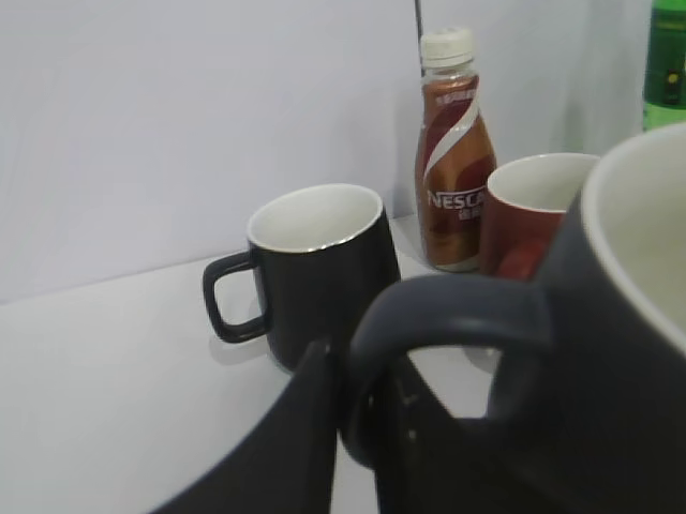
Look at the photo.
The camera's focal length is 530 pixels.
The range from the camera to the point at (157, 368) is 33.7 centimetres.
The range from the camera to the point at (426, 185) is 35.6 centimetres.
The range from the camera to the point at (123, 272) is 45.1 centimetres.
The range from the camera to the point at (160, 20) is 37.1 centimetres.
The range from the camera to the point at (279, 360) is 31.7 centimetres.
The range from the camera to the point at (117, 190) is 41.9 centimetres.
